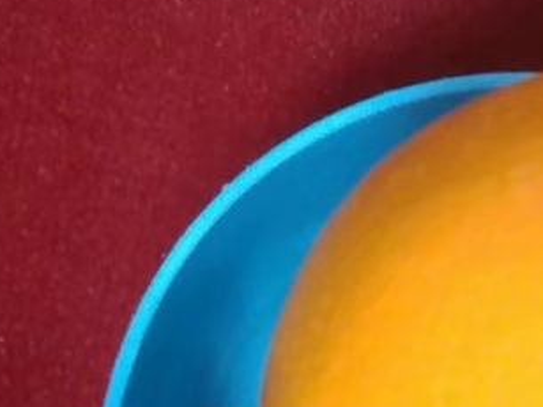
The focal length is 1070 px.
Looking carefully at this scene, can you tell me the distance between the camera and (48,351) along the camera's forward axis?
20.2 centimetres

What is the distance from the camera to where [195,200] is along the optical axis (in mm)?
206

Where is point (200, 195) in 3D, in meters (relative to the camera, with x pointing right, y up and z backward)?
(-0.014, 0.001, -0.207)

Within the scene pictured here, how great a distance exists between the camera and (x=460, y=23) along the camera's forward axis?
0.700ft

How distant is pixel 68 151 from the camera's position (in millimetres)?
206

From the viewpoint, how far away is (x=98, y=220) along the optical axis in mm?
205

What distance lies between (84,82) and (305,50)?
0.144 ft

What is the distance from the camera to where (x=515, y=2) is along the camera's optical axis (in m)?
0.214

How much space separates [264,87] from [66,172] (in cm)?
4.2

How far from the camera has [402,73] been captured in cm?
21.2

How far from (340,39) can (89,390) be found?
8.3 centimetres

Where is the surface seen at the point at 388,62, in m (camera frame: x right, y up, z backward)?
(0.023, 0.027, -0.212)

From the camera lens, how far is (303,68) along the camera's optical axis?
8.28 inches

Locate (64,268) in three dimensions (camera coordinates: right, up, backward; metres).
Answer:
(-0.039, -0.012, -0.204)

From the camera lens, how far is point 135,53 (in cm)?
21.0
